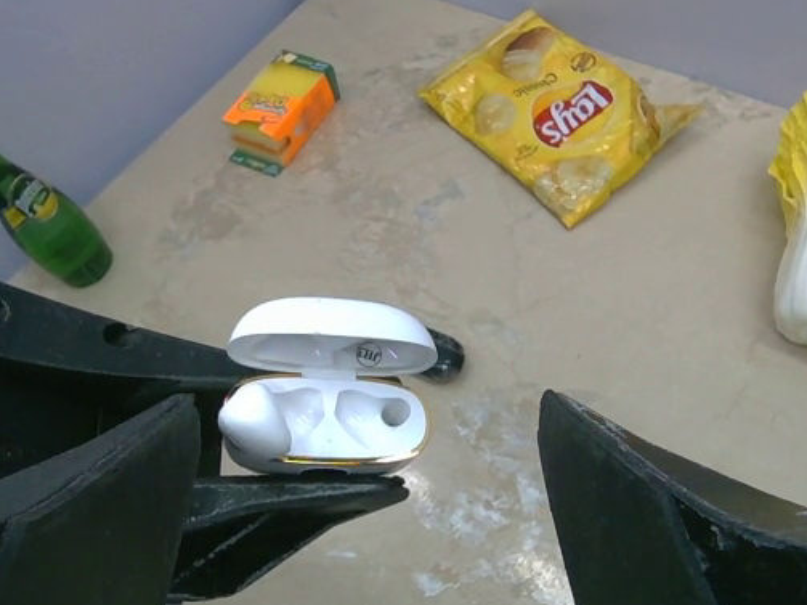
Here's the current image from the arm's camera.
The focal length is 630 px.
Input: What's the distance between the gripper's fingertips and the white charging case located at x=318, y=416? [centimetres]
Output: 1.7 centimeters
